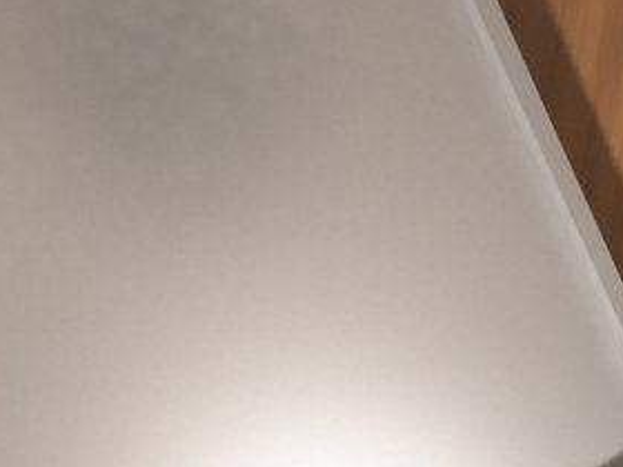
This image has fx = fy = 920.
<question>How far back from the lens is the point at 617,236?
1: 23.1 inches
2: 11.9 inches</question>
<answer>2: 11.9 inches</answer>
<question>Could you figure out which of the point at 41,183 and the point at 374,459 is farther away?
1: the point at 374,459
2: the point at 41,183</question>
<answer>1: the point at 374,459</answer>
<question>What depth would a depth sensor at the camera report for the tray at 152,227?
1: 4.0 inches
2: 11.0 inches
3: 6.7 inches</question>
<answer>2: 11.0 inches</answer>
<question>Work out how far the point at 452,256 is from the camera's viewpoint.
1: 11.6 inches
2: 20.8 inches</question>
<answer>1: 11.6 inches</answer>
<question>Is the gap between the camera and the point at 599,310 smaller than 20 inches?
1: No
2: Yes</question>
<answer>2: Yes</answer>
